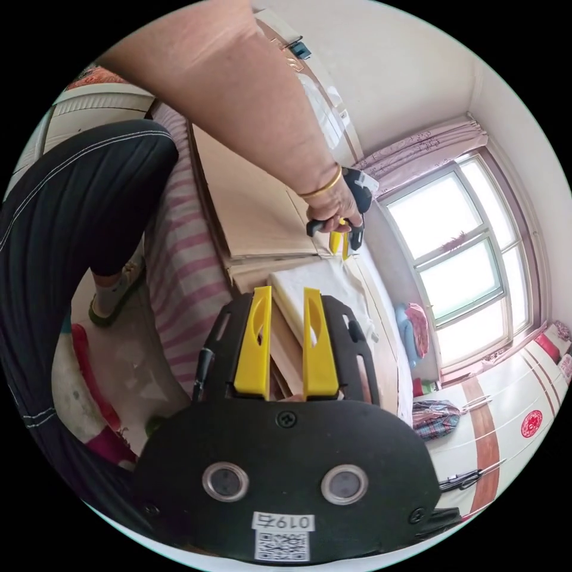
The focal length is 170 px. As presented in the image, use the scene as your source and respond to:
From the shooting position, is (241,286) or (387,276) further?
(387,276)

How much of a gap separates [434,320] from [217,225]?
3.29 m

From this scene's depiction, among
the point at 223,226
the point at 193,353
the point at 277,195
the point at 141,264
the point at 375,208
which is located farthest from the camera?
the point at 375,208

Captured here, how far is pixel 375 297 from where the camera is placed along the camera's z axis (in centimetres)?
98.2

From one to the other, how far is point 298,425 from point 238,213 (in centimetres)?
28.1

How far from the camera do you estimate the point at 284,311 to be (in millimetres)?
228

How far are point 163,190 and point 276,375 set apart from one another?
0.39 metres

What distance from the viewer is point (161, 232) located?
241 mm

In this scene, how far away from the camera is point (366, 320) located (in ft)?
1.43

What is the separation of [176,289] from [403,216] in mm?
3078

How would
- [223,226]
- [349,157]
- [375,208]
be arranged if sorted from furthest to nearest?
[375,208]
[349,157]
[223,226]

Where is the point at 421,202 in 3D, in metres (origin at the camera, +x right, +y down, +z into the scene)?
(2.168, -1.410, 1.953)

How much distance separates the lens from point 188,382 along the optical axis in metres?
0.30

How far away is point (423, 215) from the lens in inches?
78.18

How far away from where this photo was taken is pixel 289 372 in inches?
8.40

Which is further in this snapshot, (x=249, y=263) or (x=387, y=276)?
(x=387, y=276)

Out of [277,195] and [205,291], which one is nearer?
[205,291]

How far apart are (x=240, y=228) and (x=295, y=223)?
211 mm

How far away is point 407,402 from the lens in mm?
983

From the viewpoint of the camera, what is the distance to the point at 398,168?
5.527 feet

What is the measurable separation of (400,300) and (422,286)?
19.44 inches

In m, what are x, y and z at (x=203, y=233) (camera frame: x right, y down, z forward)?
(-0.128, -0.086, 0.226)

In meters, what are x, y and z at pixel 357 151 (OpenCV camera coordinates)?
(0.963, -1.909, 1.709)
